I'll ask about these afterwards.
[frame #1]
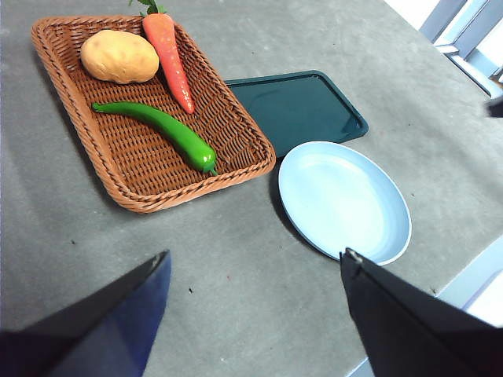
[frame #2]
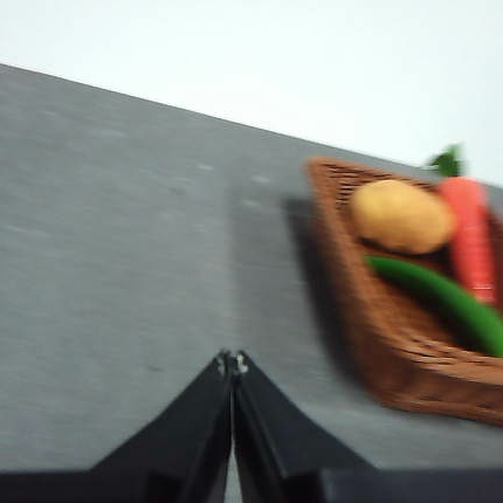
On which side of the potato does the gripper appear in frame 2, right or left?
left
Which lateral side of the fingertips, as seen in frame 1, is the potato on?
left
